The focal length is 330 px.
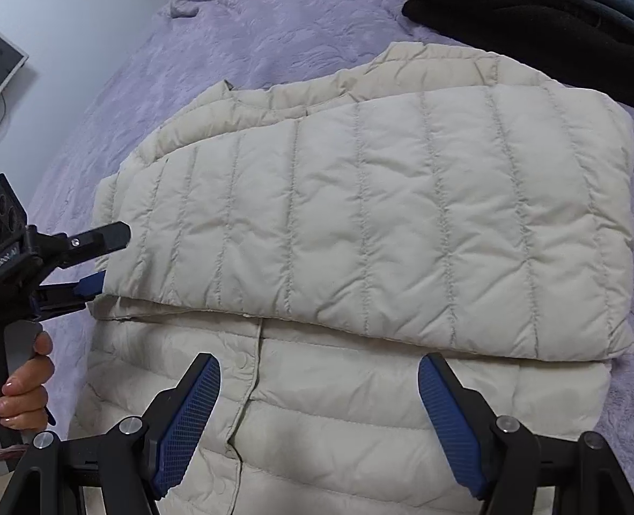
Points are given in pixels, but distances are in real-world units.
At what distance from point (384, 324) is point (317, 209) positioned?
0.243 feet

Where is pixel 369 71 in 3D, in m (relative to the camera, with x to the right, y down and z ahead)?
(0.040, -0.145, 0.224)

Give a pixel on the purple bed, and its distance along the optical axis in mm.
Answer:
(273, 15), 410 mm

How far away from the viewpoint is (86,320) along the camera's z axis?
0.303 meters

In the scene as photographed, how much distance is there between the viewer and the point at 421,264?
0.519 feet

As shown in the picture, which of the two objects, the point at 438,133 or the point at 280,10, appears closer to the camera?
the point at 438,133

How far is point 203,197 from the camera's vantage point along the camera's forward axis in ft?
0.760

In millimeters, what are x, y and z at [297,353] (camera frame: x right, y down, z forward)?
(-10, 51, 169)

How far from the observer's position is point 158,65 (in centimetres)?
55.6

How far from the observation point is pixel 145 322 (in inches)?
9.01

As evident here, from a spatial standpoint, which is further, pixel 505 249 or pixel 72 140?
pixel 72 140

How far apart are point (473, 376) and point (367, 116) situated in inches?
6.36

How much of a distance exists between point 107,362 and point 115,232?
0.120 metres

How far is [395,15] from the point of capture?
0.293 meters

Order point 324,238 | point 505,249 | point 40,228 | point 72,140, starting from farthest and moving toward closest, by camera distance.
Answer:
point 72,140 > point 40,228 > point 324,238 > point 505,249

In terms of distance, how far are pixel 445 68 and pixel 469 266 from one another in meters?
0.152

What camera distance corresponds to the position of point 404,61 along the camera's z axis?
213 mm

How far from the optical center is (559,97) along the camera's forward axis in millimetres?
154
